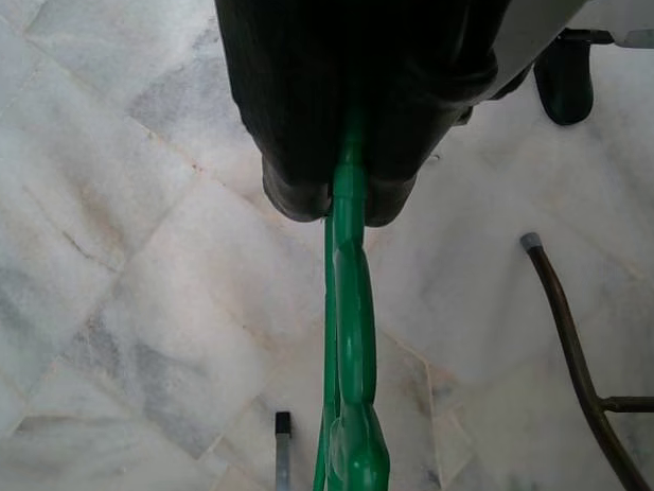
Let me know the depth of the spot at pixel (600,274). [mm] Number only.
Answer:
597
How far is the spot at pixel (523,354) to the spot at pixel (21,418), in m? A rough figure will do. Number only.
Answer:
0.74
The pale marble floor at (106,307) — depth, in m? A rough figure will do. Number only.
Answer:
0.61
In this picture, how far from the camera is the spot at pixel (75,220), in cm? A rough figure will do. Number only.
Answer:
60
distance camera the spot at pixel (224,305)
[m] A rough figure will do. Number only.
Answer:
0.61
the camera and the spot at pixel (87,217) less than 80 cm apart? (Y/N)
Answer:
Y
